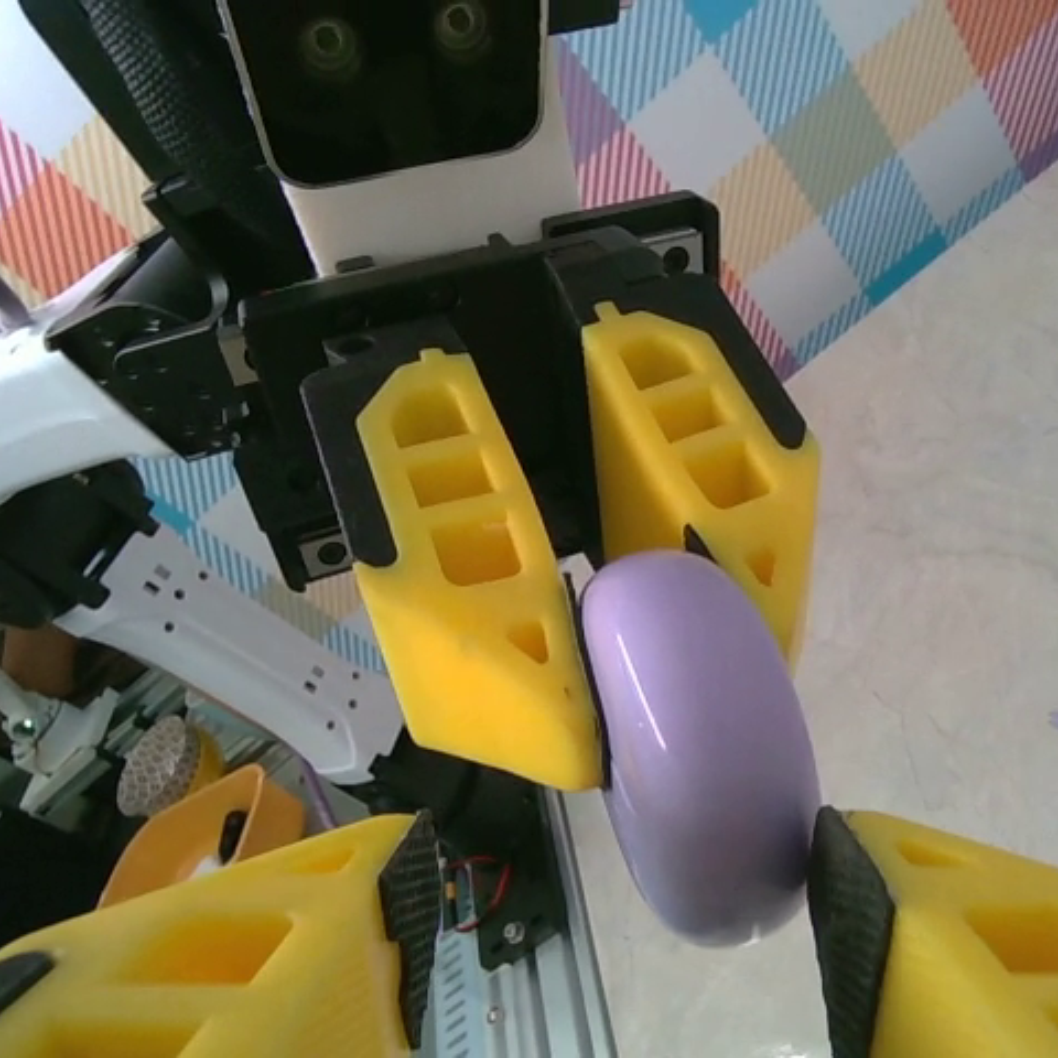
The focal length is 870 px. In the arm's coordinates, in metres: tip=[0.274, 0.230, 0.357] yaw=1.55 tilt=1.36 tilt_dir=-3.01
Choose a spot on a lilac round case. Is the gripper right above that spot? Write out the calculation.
Lilac round case: at (715, 792)
Going straight down, the gripper lands at: (644, 873)
Gap right in the picture ~ 0.013 m
Gap up in the picture ~ 0.002 m
Picture right, in the arm's axes = (cos(yaw), sin(yaw)) = (cos(1.55), sin(1.55)) = (0.021, 1.000)
Picture up, in the arm's axes = (-sin(yaw), cos(yaw)) = (-1.000, 0.021)
Move = gap right * picture right + gap up * picture up = 0.013 * (0.021, 1.000) + 0.002 * (-1.000, 0.021) = (-0.002, 0.013) m
Target = tip + move = (0.274, 0.230) + (-0.002, 0.013) = (0.272, 0.243) m
Length of the move = sqrt((-0.002)**2 + 0.013**2) = 0.013 m
Lined up (within 0.02 m)? 0.013 < 0.02, so yes
